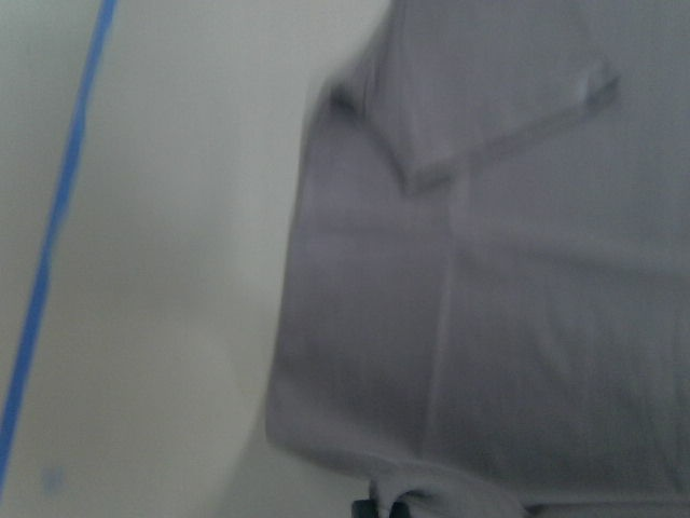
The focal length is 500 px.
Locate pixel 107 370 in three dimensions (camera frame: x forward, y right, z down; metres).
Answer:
(0.301, -0.143, 0.065)

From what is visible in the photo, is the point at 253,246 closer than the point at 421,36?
Yes

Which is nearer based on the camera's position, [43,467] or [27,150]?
[43,467]

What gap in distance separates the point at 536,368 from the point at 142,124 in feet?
0.976

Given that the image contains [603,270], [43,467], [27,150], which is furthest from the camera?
[603,270]

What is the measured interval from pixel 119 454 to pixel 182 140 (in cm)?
19.4

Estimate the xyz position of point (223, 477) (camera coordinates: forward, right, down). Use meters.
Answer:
(0.299, -0.073, 0.129)

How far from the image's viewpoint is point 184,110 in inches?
12.68

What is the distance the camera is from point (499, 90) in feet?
1.146

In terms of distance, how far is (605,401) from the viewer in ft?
1.066

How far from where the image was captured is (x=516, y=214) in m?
0.341

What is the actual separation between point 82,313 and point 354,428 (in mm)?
179

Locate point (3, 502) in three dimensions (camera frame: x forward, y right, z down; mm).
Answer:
(281, -193, 136)

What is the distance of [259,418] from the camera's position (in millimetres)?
306

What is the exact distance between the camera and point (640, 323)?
1.095 ft

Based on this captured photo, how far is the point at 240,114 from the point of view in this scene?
1.065ft

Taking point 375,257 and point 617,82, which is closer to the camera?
point 375,257

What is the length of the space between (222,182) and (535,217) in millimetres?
210

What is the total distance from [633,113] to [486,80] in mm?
110

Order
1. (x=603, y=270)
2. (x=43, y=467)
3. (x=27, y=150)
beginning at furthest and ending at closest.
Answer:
(x=603, y=270) > (x=27, y=150) > (x=43, y=467)

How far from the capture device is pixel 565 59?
35.8 cm

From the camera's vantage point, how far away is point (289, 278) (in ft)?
1.044

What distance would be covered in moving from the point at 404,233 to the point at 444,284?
0.042 m
